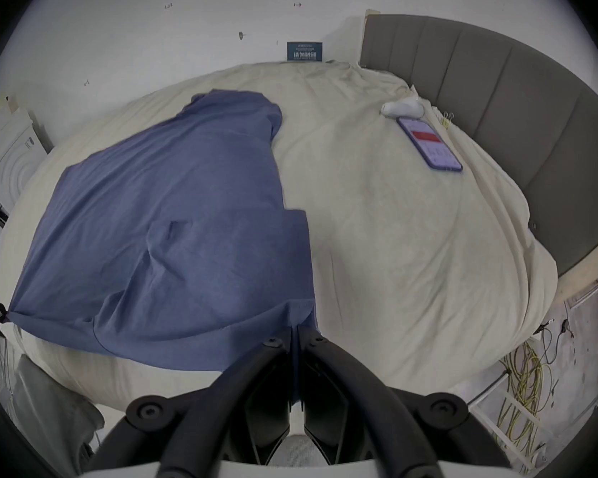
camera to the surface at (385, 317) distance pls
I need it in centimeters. Its depth is about 16.5 centimeters.
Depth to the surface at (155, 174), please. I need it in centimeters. 25.1 centimeters, roughly.
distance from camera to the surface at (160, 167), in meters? 0.258 meters, roughly.
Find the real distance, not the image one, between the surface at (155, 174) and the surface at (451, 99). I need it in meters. Estimated: 0.626 meters.
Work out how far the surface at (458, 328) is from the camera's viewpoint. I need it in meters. Estimated at 0.151 meters.
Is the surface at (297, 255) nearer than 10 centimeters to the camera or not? No.
